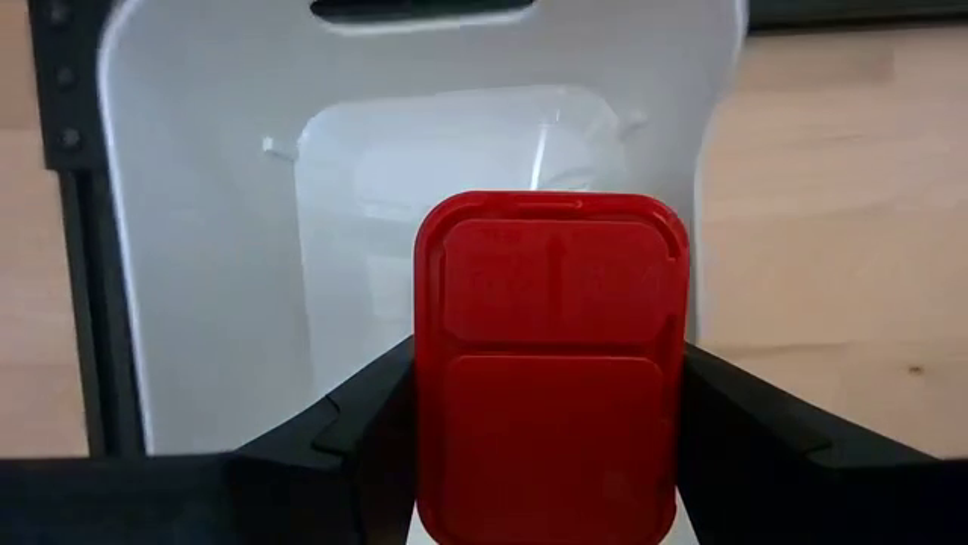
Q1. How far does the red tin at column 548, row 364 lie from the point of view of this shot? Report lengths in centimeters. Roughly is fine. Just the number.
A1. 8

